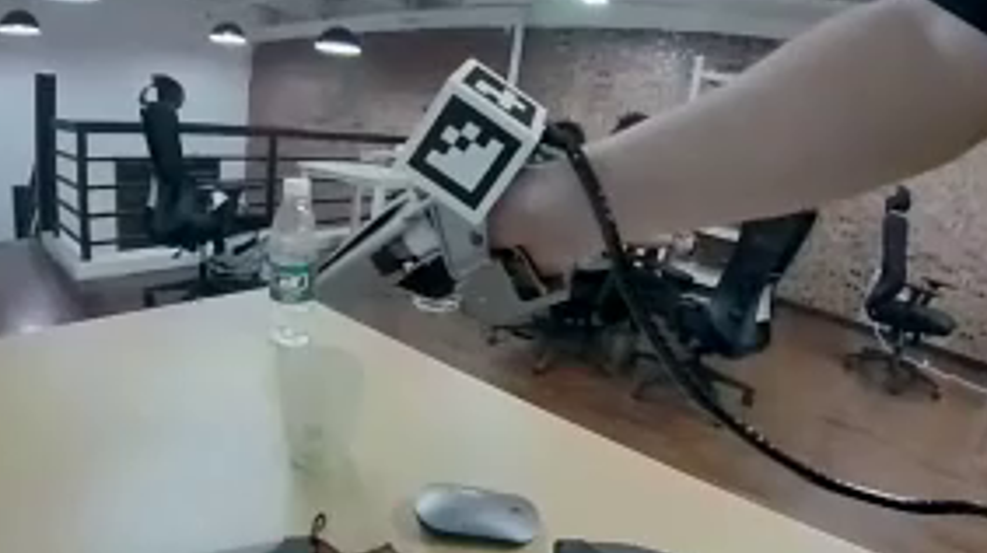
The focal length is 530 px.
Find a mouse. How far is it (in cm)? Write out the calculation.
Location: (474, 516)
Opposite edges: (413, 509), (541, 525)
Apparent size = sqrt((541 - 413)^2 + (525 - 509)^2) = 129 px
Physical size: about 10.9 cm
Depth = focal length * physical size / apparent size = 530 * 10.9 / 129 = 44.8 cm
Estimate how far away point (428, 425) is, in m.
0.580
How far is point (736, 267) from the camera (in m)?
1.996
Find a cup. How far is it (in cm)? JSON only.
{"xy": [320, 411], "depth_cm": 47.5}
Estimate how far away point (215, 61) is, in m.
5.434
